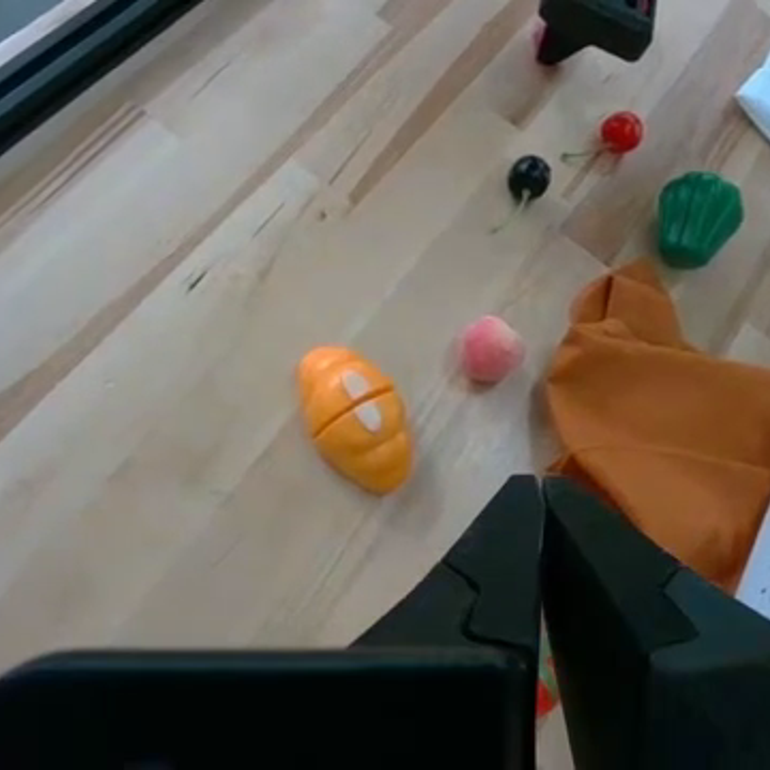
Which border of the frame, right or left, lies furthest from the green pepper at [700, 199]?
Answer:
left
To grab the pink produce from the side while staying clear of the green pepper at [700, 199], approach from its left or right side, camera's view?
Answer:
left
